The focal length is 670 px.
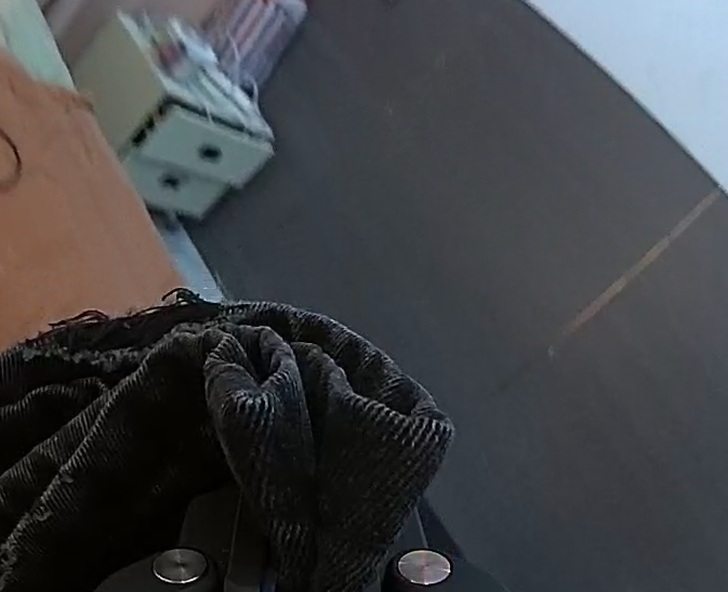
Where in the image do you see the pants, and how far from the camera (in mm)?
[269, 420], 85 mm

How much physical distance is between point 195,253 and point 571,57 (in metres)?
1.167

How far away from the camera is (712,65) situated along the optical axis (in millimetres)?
1365

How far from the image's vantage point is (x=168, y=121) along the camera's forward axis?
1.504m

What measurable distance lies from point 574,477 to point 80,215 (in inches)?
47.22

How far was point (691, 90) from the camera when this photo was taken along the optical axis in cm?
138.7

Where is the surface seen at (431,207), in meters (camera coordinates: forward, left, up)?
(1.642, -0.167, 0.217)

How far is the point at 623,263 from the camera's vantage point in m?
1.445

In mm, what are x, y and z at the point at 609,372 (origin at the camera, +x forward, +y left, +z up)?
(1445, -559, -178)

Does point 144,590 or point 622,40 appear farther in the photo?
point 622,40

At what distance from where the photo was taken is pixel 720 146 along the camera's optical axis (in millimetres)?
1356

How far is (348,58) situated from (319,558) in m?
1.803

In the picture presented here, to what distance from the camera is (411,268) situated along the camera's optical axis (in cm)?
165.3

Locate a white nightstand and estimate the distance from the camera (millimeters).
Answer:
(183, 128), 1554 millimeters

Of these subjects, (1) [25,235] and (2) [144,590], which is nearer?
(2) [144,590]

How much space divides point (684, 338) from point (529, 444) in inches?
17.00

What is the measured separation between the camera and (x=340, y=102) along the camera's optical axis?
1.756 m

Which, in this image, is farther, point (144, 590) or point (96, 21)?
point (96, 21)

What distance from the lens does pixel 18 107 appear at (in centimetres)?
82.2
